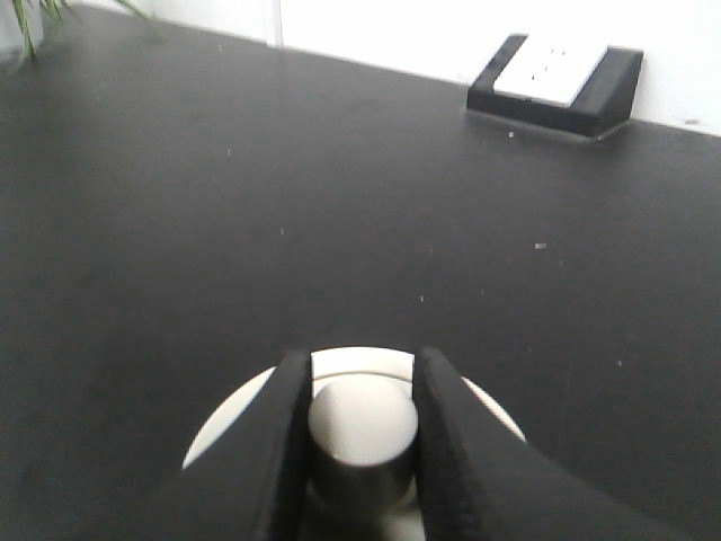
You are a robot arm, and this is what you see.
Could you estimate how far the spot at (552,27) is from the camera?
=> Seen from the camera, the spot at (552,27) lies at a depth of 60.8 cm.
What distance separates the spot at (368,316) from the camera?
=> The camera sees the spot at (368,316) at a depth of 30.7 cm.
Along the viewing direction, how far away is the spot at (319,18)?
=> The spot at (319,18) is at a depth of 84.2 cm.
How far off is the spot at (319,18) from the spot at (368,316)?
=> The real-world distance between the spot at (368,316) and the spot at (319,18) is approximately 66.6 cm.
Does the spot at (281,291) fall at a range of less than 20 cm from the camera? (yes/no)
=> no
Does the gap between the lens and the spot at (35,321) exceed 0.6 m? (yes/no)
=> no
